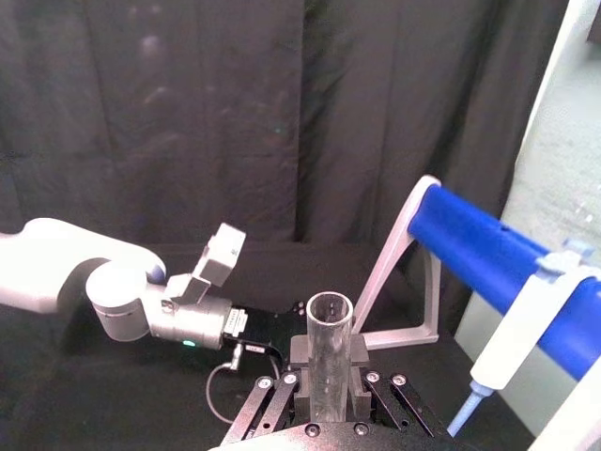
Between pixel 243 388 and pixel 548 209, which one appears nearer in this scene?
pixel 243 388

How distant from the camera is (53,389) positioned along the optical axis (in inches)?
18.00

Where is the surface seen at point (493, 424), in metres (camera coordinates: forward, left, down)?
(0.477, -0.252, 0.258)

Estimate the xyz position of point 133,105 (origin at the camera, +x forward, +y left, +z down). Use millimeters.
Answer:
(711, 321, -233)

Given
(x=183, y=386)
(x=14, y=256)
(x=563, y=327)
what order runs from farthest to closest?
1. (x=183, y=386)
2. (x=14, y=256)
3. (x=563, y=327)

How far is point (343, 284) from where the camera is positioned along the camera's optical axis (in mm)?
742

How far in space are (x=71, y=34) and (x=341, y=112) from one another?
20.27 inches

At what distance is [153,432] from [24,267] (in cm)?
23.2

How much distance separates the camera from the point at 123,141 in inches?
29.13

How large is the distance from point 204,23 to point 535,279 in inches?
25.98

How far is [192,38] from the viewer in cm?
67.1

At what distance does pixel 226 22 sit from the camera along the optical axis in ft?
2.184

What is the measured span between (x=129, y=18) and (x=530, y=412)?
3.795 feet

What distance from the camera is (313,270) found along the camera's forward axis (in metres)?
0.782

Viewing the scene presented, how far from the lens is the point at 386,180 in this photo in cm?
84.8

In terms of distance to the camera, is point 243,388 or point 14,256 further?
point 243,388

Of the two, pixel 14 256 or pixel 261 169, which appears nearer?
pixel 14 256

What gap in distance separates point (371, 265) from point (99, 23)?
2.299ft

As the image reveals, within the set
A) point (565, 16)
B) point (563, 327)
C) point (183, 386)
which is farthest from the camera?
point (565, 16)

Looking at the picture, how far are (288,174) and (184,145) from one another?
0.225 m

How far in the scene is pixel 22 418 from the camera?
421 mm

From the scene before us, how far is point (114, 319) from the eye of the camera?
1.296 ft

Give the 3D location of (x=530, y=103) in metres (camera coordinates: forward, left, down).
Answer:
(0.759, -0.477, -0.254)
